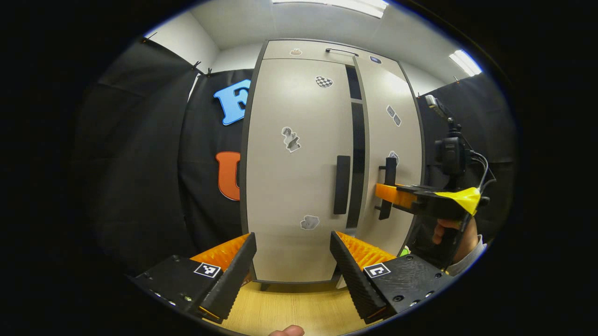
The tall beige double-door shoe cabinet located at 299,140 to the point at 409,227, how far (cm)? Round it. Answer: Looks like 47 cm.
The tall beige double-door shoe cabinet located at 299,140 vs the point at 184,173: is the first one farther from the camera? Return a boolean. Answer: False
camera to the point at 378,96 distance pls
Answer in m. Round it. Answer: About 0.33 m.
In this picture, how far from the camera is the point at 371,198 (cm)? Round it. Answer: The camera is 34 cm from the point at 371,198.
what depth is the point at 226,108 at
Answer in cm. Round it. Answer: Around 74 cm.
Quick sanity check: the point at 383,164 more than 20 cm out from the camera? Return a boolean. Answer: True
